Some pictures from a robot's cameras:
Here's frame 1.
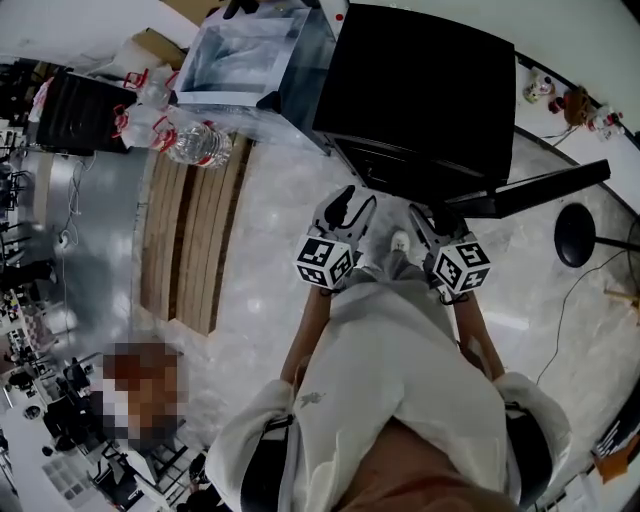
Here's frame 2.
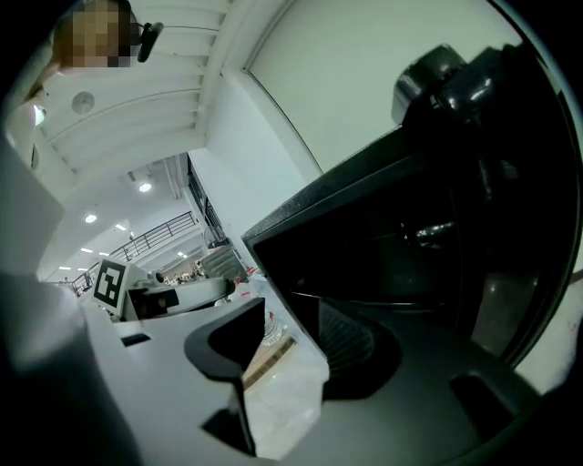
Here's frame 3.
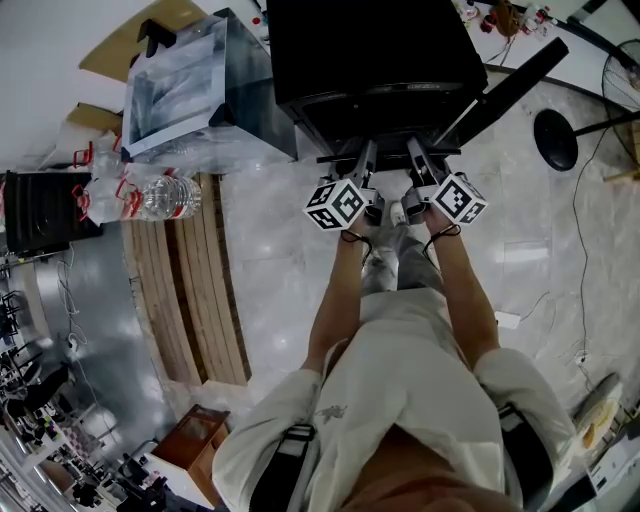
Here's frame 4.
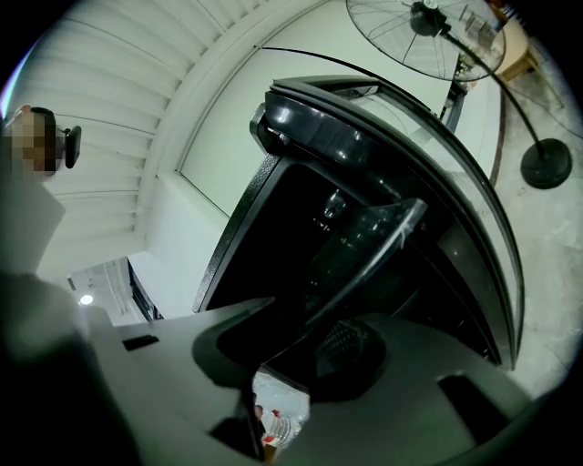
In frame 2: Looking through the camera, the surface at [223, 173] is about 1686mm away.
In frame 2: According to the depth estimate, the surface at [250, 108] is 871mm from the camera.
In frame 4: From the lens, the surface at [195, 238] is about 1062mm away.
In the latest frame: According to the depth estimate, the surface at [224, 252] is 185mm from the camera.
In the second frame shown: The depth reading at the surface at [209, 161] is 1853mm.
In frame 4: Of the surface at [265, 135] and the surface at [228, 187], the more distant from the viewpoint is the surface at [228, 187].
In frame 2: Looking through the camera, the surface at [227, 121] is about 1145mm away.
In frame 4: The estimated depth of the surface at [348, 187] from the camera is 132mm.
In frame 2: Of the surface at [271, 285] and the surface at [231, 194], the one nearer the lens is the surface at [271, 285].
